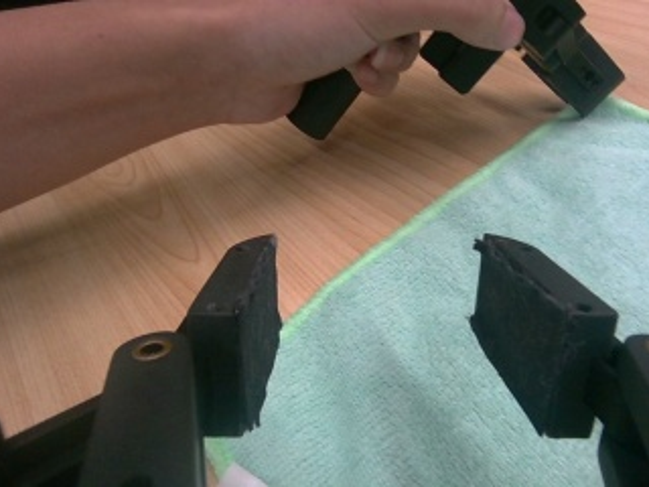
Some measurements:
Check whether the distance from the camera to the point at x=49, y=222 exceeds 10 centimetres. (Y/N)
Y.
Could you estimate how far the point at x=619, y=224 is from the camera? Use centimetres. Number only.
17.4
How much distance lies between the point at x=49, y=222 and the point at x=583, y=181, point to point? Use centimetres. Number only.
26.1
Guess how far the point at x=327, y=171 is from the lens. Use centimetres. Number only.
22.4
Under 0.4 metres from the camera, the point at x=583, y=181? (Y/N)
Y.
